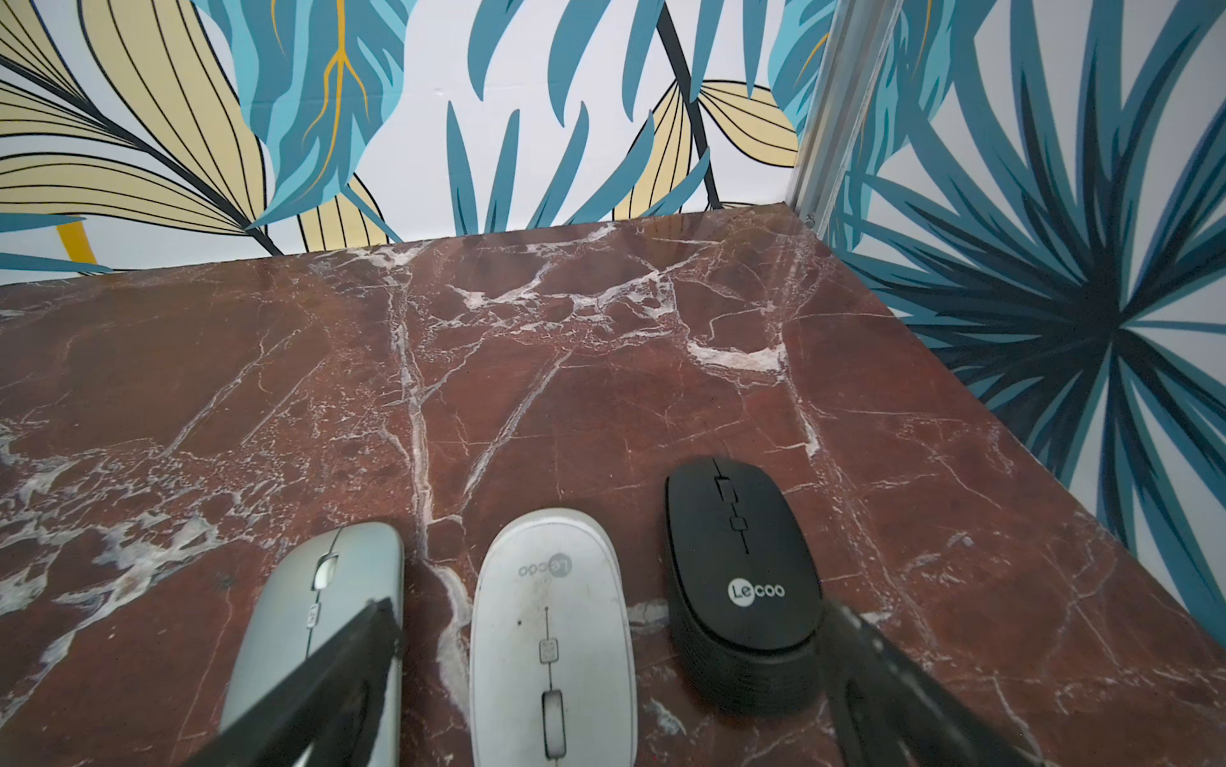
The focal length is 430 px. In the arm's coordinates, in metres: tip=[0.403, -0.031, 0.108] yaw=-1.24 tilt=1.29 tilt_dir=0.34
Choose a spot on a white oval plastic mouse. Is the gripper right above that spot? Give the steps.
White oval plastic mouse: at (551, 666)
Spot straight below the gripper: (607, 709)
Error right in the picture ~ -0.020 m
Error up in the picture ~ 0.010 m
Picture right, in the arm's axes = (cos(yaw), sin(yaw)) = (cos(-1.24), sin(-1.24)) = (0.325, -0.946)
Picture up, in the arm's axes = (-sin(yaw), cos(yaw)) = (0.946, 0.325)
Move = error right * picture right + error up * picture up = -0.020 * (0.325, -0.946) + 0.010 * (0.946, 0.325) = (0.003, 0.022) m
Target = tip + move = (0.403, -0.031) + (0.003, 0.022) = (0.406, -0.009) m
Length of the move = sqrt(0.003**2 + 0.022**2) = 0.022 m
Lined up (within 0.02 m)? 0.022 >= 0.02, so no
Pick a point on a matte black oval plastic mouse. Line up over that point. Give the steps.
Matte black oval plastic mouse: at (742, 573)
Spot straight below the gripper: (607, 709)
Error right in the picture ~ 0.051 m
Error up in the picture ~ 0.037 m
Picture right, in the arm's axes = (cos(yaw), sin(yaw)) = (cos(-1.24), sin(-1.24)) = (0.325, -0.946)
Picture up, in the arm's axes = (-sin(yaw), cos(yaw)) = (0.946, 0.325)
Move = error right * picture right + error up * picture up = 0.051 * (0.325, -0.946) + 0.037 * (0.946, 0.325) = (0.052, -0.036) m
Target = tip + move = (0.403, -0.031) + (0.052, -0.036) = (0.455, -0.067) m
Length of the move = sqrt(0.052**2 + (-0.036)**2) = 0.063 m
Lined up before moving (within 0.02 m)? 0.063 >= 0.02, so no
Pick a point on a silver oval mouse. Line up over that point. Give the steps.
Silver oval mouse: at (342, 571)
Spot straight below the gripper: (607, 709)
Error right in the picture ~ -0.109 m
Error up in the picture ~ 0.042 m
Picture right, in the arm's axes = (cos(yaw), sin(yaw)) = (cos(-1.24), sin(-1.24)) = (0.325, -0.946)
Picture up, in the arm's axes = (-sin(yaw), cos(yaw)) = (0.946, 0.325)
Move = error right * picture right + error up * picture up = -0.109 * (0.325, -0.946) + 0.042 * (0.946, 0.325) = (0.004, 0.117) m
Target = tip + move = (0.403, -0.031) + (0.004, 0.117) = (0.407, 0.086) m
Length of the move = sqrt(0.004**2 + 0.117**2) = 0.117 m
Lined up before moving (within 0.02 m)? 0.117 >= 0.02, so no
